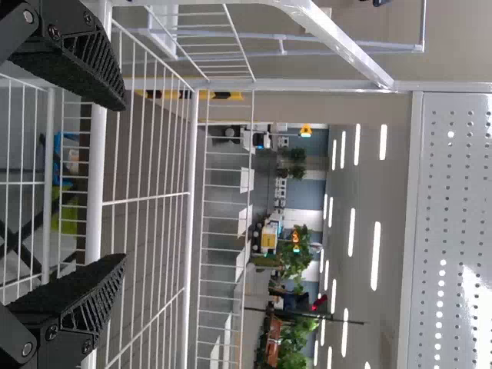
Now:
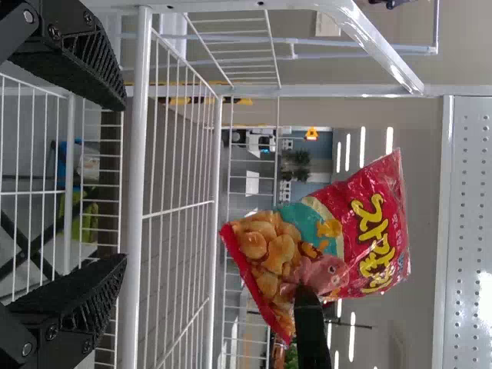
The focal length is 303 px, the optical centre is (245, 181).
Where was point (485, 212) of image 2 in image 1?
[450, 205]
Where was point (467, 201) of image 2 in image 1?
[433, 195]
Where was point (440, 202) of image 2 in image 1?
[407, 195]
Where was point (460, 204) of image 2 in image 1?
[426, 198]
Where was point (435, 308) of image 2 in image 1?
[401, 298]
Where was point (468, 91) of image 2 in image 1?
[436, 87]
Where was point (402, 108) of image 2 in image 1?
[391, 105]
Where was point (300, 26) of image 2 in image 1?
[290, 22]
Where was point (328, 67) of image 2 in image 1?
[318, 64]
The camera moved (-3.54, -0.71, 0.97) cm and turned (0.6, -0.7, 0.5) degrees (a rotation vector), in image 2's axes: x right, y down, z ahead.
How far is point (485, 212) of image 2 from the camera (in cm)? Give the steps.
In image 1: (450, 205)
Lens distortion: small
Without the rotation = (450, 205) rotated by (-0.6, 0.7, -0.5) degrees = (456, 207)
Shift in x = 456 - 485 = -29 px
Pixels from centre = 456 - 245 = 211 px
Depth = (focal length × move right - pixels from centre × move ahead) / shift = (303 × (-3.54) - 211 × 0.97) / (-29) = (-1072.62 - 204.67) / (-29) = -1277.29 / (-29) = 44.0 cm
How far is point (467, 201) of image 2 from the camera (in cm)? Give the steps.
In image 1: (433, 195)
Lens distortion: small
Without the rotation = (433, 195) rotated by (-0.6, 0.7, -0.5) degrees = (438, 197)
Shift in x = 438 - 467 = -29 px
Pixels from centre = 438 - 245 = 193 px
Depth = (focal length × move right - pixels from centre × move ahead) / shift = (303 × (-3.54) - 193 × 0.97) / (-29) = (-1072.62 - 187.21) / (-29) = -1259.83 / (-29) = 43.4 cm
